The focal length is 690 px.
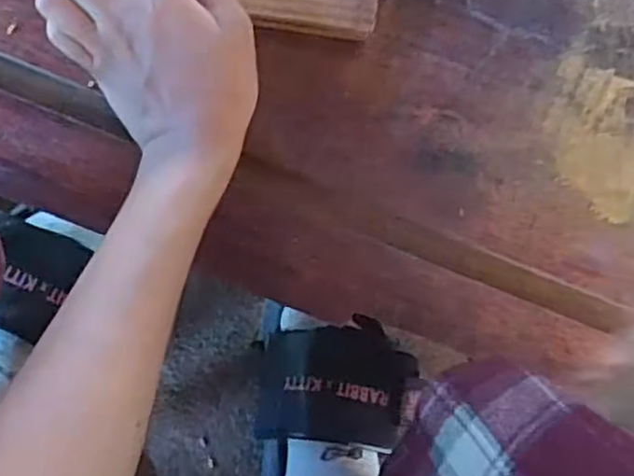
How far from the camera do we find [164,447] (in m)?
0.569

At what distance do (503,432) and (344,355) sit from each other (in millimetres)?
191

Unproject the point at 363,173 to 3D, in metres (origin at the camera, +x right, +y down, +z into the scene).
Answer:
(0.025, -0.038, 0.414)

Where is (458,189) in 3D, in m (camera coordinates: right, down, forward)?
(0.081, -0.028, 0.422)

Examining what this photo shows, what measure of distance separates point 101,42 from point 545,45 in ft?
0.838

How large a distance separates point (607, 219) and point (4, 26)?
36.6cm

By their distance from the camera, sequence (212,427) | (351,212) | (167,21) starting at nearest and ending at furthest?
(167,21)
(351,212)
(212,427)

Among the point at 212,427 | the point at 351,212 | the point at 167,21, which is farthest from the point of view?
the point at 212,427

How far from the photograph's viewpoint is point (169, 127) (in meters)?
0.349

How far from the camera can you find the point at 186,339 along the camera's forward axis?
22.32 inches

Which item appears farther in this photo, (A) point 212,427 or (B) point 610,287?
(A) point 212,427

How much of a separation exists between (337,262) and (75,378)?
0.591 ft

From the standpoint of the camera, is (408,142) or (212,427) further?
(212,427)

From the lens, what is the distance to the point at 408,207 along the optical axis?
0.418 metres

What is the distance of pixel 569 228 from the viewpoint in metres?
0.430

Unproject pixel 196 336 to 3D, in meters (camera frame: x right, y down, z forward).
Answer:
(-0.103, 0.083, 0.569)

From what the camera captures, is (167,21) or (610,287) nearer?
(167,21)

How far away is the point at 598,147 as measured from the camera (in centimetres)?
43.6

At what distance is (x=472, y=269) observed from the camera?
0.425m

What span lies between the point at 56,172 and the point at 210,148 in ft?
0.326

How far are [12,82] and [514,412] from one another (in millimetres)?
318

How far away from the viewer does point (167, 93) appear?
13.49 inches

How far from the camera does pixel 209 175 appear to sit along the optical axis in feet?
1.131
